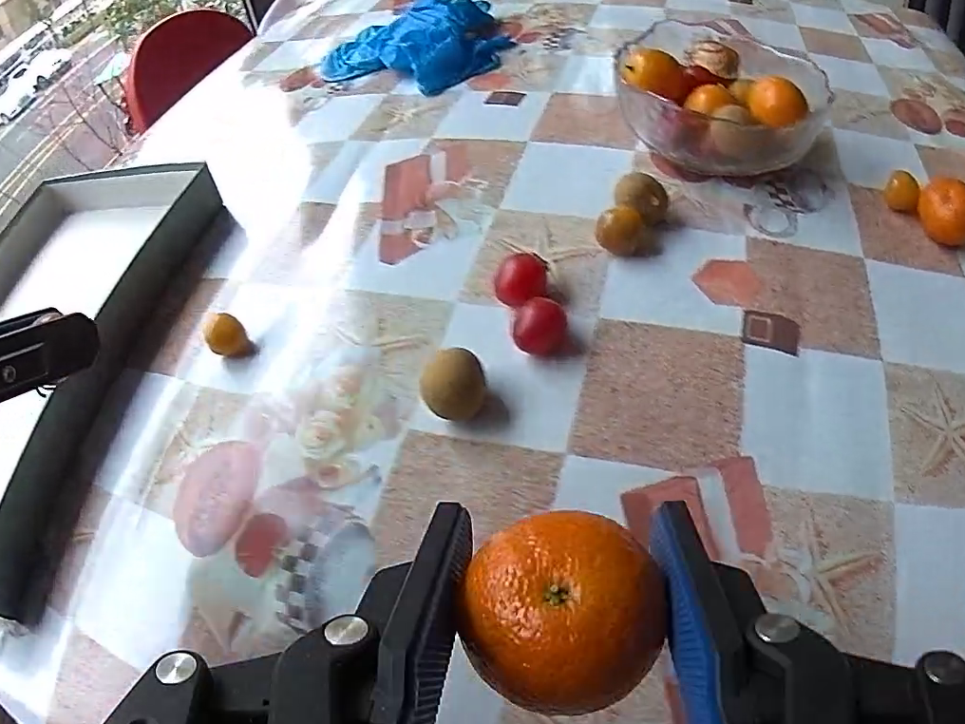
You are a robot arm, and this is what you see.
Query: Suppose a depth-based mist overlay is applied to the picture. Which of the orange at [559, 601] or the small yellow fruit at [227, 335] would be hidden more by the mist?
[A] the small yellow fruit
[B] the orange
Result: A
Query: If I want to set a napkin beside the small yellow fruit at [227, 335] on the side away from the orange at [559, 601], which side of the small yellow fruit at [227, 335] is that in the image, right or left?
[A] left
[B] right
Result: A
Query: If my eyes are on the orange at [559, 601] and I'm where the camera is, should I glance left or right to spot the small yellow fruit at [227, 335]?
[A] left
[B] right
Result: A
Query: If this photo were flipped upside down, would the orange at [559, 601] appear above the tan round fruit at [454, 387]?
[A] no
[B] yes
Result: B
